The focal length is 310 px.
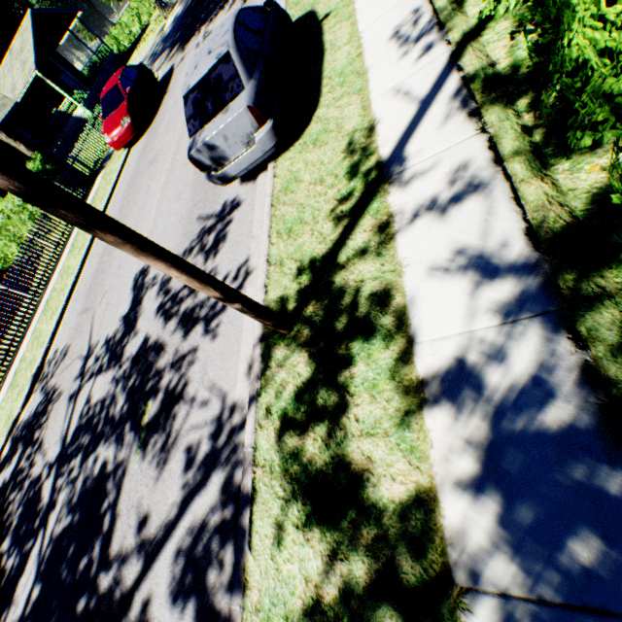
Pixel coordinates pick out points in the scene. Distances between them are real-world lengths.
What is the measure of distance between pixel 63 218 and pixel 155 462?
3.82 metres

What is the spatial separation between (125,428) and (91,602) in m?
2.25

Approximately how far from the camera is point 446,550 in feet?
7.22

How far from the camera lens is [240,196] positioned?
6258 millimetres

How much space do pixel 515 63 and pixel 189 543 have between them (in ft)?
22.3

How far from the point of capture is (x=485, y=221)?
298cm

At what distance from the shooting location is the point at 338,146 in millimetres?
4809

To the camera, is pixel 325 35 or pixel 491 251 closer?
pixel 491 251

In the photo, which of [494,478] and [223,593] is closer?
[494,478]

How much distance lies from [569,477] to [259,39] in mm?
7579

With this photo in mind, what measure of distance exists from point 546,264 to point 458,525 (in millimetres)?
2121

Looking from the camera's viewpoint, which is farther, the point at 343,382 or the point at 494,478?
the point at 343,382

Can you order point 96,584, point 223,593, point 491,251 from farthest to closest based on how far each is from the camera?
point 96,584 > point 223,593 > point 491,251

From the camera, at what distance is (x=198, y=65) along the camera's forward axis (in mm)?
5578

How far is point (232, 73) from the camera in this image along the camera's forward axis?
16.7 ft

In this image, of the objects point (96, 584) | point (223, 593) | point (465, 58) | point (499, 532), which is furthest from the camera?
point (96, 584)

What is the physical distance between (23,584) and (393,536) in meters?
6.86

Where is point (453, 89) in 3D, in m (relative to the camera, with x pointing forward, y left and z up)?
(3.89, -1.78, 2.77)

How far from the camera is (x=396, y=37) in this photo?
5074mm

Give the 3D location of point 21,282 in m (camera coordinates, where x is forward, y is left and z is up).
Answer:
(12.26, 11.40, 1.13)

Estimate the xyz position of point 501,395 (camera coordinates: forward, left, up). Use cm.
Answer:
(237, -146, -64)

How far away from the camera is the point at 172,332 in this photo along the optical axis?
5.71 meters

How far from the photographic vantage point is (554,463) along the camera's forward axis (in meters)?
2.06
